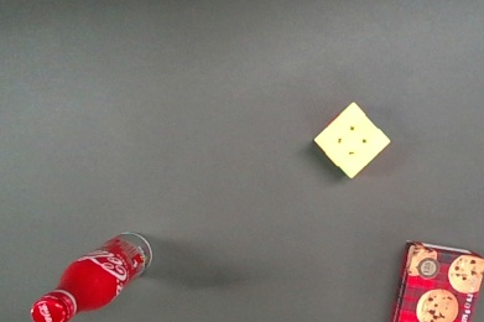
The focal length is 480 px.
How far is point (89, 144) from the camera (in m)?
0.542
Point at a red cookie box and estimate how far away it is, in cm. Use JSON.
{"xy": [440, 278], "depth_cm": 54.2}
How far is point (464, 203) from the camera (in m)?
0.566
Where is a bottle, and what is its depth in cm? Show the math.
Location: (102, 273)
Endpoints: (77, 259), (104, 305)
Apparent size = √((104 − 77)² + (305 − 259)²) = 53 px
Physical size ≈ 5.1 cm
Depth = focal length × physical size / apparent size = 480 × 5.1 / 53 = 46.2 cm
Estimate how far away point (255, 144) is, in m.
0.548
